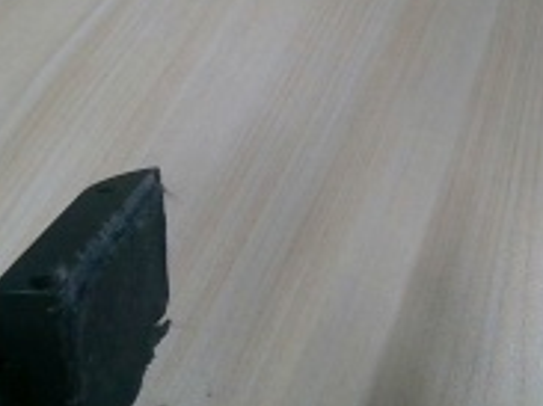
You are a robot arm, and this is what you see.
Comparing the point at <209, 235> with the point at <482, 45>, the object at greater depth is the point at <482, 45>.
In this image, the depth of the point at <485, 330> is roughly 0.15 metres.
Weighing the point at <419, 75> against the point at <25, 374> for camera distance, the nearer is the point at <25, 374>.
